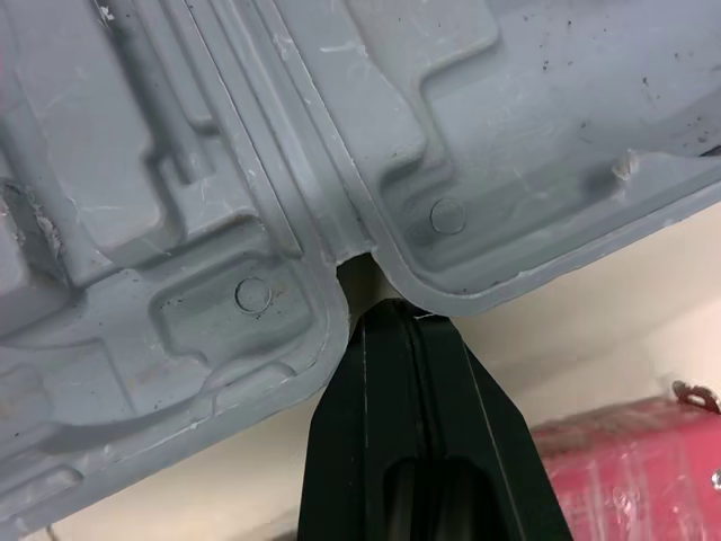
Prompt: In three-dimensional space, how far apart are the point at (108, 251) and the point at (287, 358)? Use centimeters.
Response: 3.9 cm.

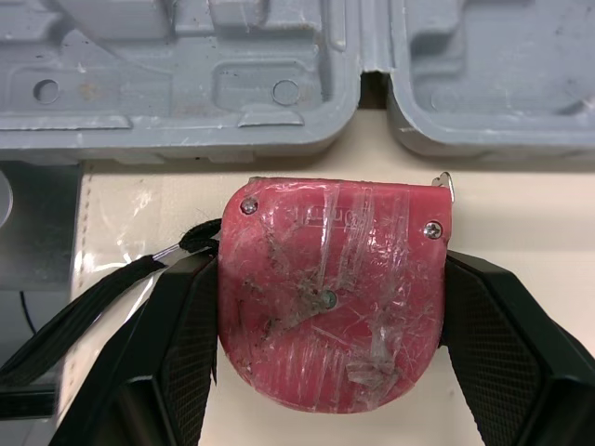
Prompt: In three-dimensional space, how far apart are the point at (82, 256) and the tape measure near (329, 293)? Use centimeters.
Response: 7.2 cm.

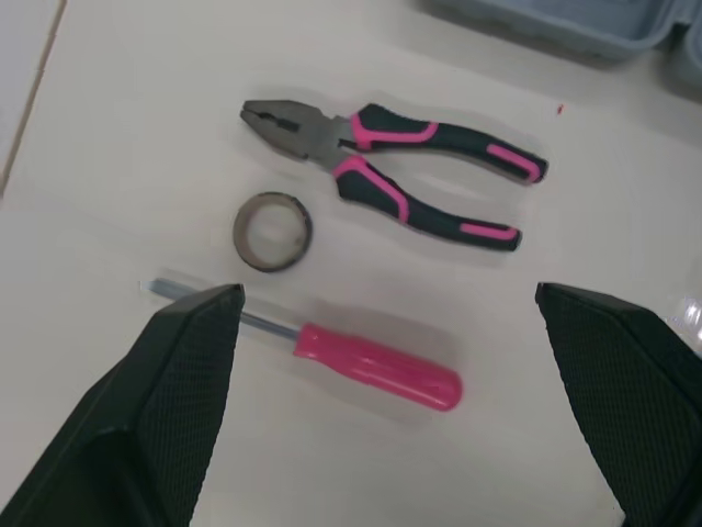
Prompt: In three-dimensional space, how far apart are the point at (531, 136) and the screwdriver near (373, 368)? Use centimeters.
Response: 13.7 cm.

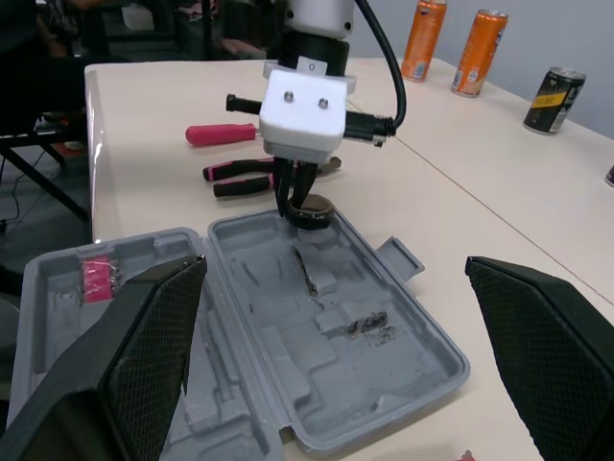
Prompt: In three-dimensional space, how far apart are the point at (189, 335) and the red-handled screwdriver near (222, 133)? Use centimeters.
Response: 39.2 cm.

